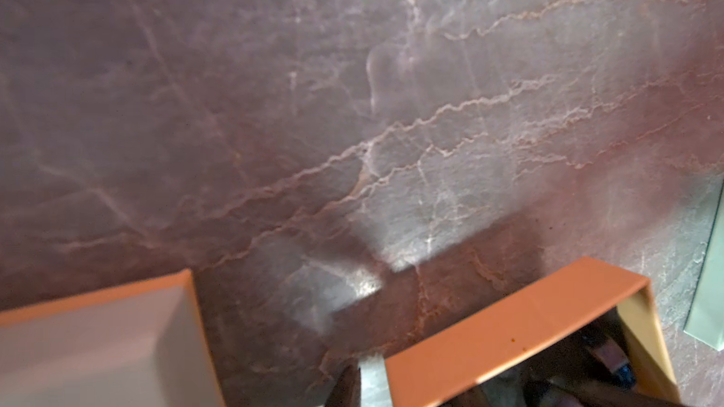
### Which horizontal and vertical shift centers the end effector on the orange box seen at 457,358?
Move 0.014 m to the right and 0.013 m up to align with the orange box seen at 457,358.

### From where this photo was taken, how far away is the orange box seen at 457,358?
0.087 m, roughly.

